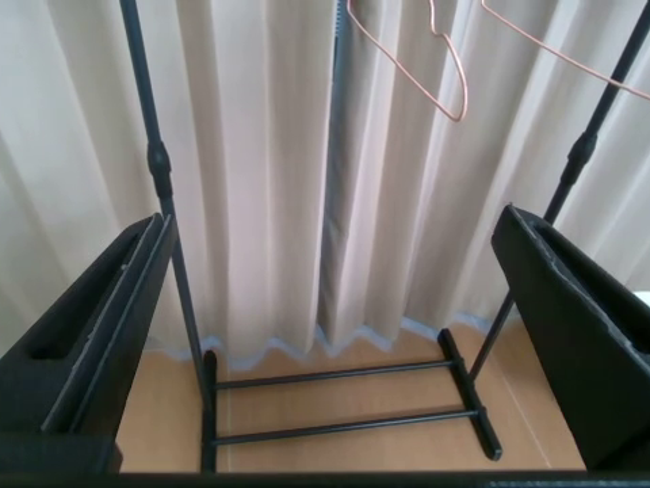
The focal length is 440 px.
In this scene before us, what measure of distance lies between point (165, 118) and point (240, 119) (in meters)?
0.145

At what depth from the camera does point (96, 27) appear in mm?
714

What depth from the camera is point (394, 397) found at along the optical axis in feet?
4.333

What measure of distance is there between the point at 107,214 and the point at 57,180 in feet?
0.417

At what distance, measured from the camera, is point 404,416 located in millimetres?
1277

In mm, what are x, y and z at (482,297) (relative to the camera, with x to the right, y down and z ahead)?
(510, 173, 1470)

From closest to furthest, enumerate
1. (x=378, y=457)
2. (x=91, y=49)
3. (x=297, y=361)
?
(x=91, y=49) → (x=378, y=457) → (x=297, y=361)

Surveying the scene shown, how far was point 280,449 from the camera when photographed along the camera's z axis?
1.185 m

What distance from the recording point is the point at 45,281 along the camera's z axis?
1.112 metres

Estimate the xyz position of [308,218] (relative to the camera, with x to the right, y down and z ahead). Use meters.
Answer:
(-0.042, -0.061, 1.050)

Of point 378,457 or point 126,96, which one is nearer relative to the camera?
point 126,96

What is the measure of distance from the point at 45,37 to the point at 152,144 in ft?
0.998

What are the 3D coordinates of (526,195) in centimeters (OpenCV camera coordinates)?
(52.9, -12.8, 119.8)

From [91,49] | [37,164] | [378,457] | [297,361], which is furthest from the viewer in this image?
[297,361]

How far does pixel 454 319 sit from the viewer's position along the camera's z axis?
61.01 inches

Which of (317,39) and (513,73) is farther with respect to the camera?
(513,73)

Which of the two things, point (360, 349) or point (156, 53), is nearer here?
point (156, 53)

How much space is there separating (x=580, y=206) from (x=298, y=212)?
0.789 meters

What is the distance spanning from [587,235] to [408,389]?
0.677 meters

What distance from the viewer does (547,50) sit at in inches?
34.41

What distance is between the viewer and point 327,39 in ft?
2.532

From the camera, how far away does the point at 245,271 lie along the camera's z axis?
1.146 m

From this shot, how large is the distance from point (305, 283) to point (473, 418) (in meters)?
0.618
